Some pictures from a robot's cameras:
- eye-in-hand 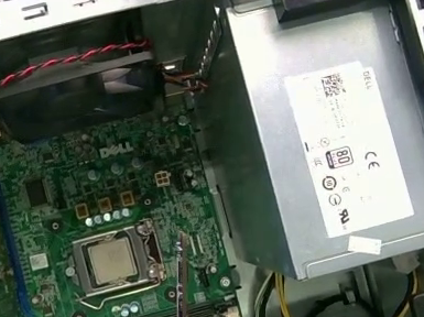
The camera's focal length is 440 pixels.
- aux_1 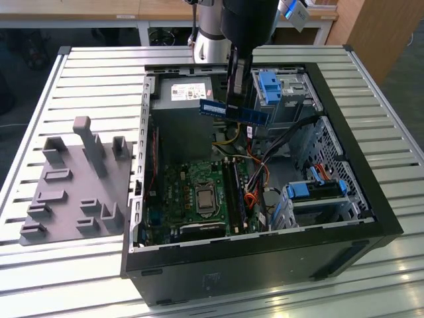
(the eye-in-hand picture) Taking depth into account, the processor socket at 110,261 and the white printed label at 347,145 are twenty centimetres apart.
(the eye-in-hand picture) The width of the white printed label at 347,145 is four centimetres.
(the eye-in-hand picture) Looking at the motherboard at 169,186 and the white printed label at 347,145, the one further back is the motherboard.
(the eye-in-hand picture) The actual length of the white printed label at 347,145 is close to eight centimetres.
